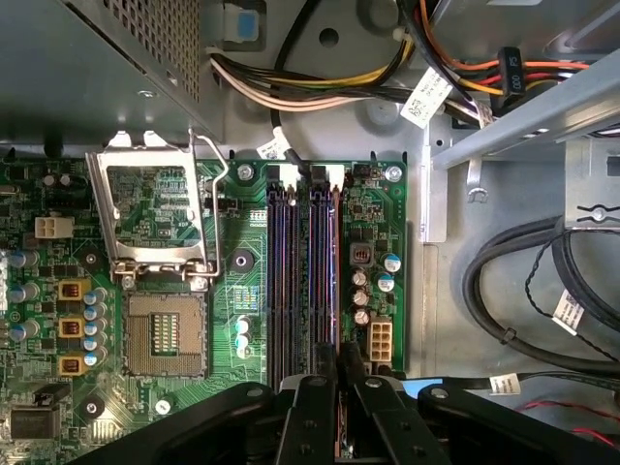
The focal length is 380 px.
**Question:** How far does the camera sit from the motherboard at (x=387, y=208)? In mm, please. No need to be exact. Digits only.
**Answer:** 188

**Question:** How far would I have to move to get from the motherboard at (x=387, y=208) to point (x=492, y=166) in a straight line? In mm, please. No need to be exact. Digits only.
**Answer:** 64

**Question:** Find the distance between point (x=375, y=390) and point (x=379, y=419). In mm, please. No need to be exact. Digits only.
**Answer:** 22

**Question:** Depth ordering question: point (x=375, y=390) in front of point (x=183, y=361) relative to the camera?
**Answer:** yes

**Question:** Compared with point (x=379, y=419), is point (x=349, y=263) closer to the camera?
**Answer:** no

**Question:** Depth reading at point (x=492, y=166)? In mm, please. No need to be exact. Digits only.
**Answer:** 200

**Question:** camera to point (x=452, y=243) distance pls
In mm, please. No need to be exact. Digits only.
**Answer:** 203

